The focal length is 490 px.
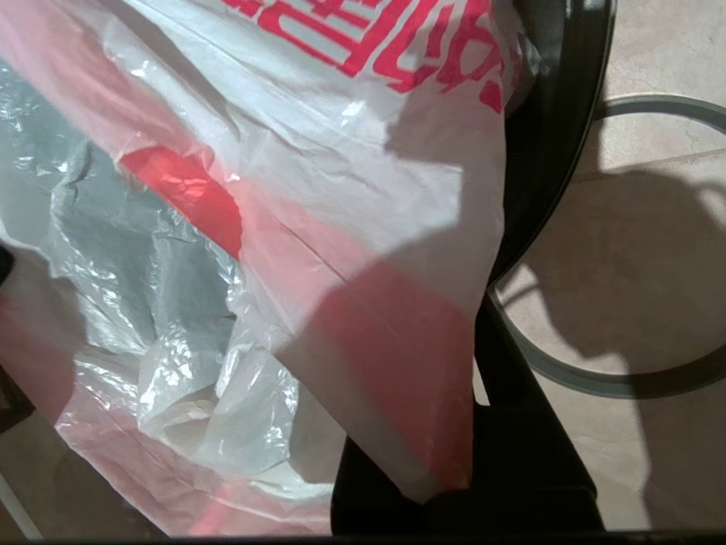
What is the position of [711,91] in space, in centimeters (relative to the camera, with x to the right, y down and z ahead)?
(25.6, -13.3, 34.1)

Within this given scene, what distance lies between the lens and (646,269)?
39.6 cm

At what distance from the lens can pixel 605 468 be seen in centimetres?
46.7

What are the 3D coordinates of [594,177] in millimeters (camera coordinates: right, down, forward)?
(189, -78, 389)

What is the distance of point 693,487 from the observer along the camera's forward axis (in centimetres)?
44.3

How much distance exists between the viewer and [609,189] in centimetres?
38.6

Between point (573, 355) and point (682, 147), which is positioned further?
point (573, 355)

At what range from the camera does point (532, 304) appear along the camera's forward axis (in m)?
0.438

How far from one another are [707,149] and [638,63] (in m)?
0.084

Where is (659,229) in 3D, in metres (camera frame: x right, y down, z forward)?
(0.242, -0.035, 0.383)

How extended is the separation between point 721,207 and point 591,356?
16.2 centimetres

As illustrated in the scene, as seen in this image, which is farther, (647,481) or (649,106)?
(647,481)

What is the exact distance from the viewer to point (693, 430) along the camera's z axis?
42.6cm

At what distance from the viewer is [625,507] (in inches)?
18.69

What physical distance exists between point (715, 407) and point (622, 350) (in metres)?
0.095

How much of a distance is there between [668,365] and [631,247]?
0.379 ft

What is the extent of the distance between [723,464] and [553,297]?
223mm

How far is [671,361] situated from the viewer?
0.413 metres

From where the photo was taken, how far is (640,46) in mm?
349

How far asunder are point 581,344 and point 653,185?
0.499ft
